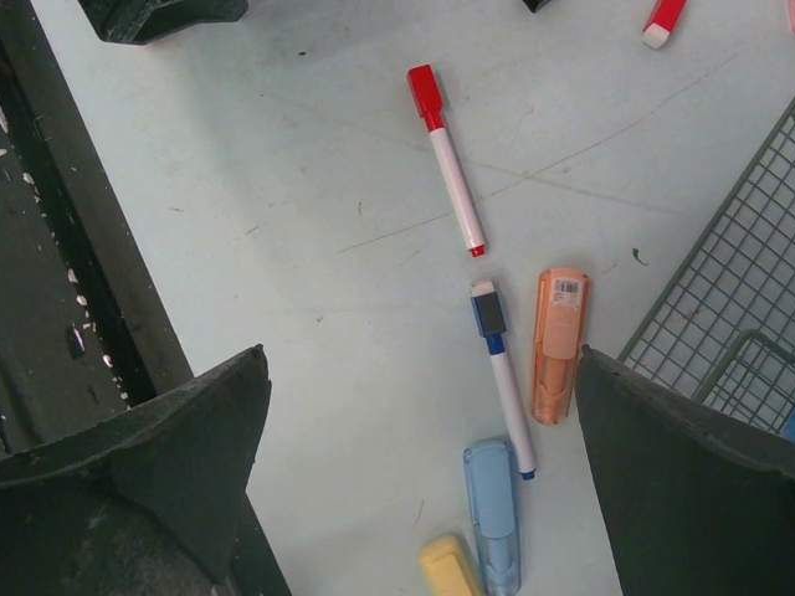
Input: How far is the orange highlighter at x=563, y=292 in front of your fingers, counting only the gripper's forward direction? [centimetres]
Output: 10.3 cm.
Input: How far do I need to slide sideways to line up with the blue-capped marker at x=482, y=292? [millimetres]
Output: Right: 32 mm.
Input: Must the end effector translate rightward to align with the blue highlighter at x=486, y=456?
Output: Yes.
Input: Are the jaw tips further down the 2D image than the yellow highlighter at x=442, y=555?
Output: No.
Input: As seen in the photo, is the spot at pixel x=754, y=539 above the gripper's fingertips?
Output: No.
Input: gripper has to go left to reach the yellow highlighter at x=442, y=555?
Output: No.
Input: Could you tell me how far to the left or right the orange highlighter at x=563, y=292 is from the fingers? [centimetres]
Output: Right: 7.5 cm.
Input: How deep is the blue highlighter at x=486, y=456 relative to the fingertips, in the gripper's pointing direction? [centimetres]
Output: 3.2 cm.
